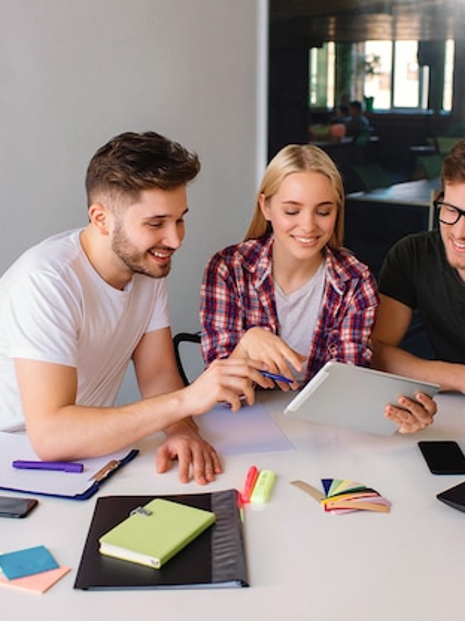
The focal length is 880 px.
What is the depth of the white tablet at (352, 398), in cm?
179.4
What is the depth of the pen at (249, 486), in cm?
167.0
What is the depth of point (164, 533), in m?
1.44
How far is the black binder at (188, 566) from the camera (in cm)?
137.7
